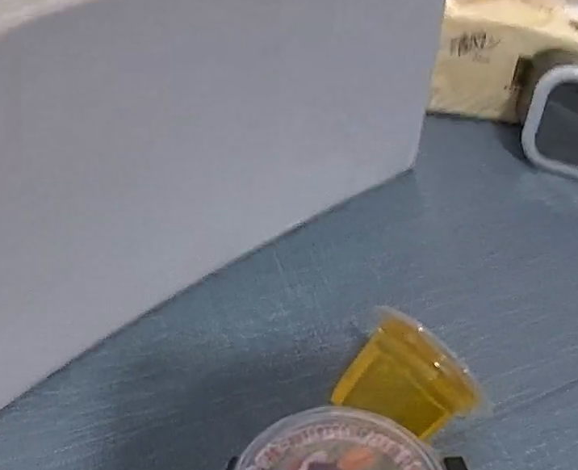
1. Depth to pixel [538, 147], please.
Its depth is about 26.4 cm.
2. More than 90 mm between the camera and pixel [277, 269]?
yep
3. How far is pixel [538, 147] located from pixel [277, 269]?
I'd say 17.5 cm.
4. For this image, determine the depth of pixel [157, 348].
Roughly 17.3 cm.
